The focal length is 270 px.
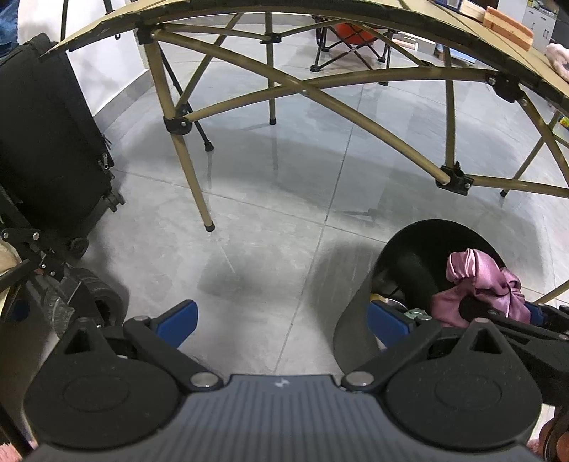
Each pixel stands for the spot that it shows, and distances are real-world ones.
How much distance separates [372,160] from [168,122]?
0.573m

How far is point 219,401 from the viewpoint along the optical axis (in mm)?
51

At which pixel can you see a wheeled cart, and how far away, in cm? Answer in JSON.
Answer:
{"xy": [89, 295], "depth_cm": 36.3}

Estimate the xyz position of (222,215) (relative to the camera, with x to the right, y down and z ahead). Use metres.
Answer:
(-0.149, -0.054, 0.628)

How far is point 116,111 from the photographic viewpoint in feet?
2.877

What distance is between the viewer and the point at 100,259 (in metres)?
0.570

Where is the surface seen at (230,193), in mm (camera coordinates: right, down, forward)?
(-136, -113, 661)

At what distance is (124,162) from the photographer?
29.27 inches

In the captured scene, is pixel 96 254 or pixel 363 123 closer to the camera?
pixel 363 123

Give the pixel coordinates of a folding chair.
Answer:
(349, 42)

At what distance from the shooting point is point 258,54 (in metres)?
1.116

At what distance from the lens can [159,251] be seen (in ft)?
1.906

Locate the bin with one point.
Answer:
[359, 313]

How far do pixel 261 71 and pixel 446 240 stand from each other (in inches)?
12.32

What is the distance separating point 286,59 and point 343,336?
1230mm

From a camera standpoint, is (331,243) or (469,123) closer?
(331,243)

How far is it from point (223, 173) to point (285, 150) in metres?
0.191

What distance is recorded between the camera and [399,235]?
28.8 centimetres

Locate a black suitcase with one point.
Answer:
(46,141)

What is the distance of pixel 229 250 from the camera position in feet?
1.908

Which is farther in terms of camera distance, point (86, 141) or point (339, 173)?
point (339, 173)
